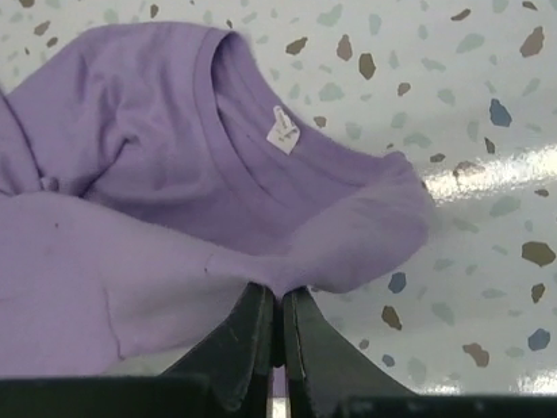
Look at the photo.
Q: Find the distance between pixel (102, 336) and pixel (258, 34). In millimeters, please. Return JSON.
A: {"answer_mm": 269}
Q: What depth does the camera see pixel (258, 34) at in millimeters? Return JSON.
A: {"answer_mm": 439}
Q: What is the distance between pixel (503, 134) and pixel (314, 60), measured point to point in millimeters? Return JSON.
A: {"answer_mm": 153}
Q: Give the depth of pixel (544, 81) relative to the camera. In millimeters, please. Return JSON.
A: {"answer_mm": 361}
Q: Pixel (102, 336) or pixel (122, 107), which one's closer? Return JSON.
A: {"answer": "pixel (102, 336)"}
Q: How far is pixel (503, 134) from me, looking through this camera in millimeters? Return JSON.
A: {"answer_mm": 367}
